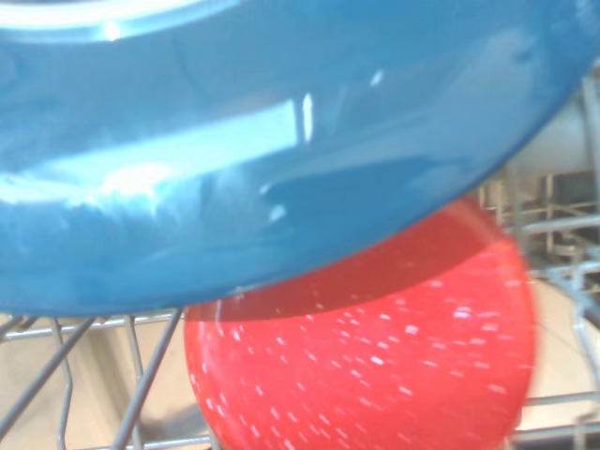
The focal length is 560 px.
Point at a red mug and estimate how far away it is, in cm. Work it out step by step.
Location: (375, 367)
Edge pixels: (213, 430), (534, 301)
Span in the image = √((534 − 213)² + (430 − 301)²) = 346 px
Physical span ≈ 8.0 cm
Depth = focal length × physical span ÷ span in the image = 560 × 8.0 ÷ 346 = 12.9 cm
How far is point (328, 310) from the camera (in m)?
0.129
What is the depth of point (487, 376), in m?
0.127
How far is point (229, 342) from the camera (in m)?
0.130
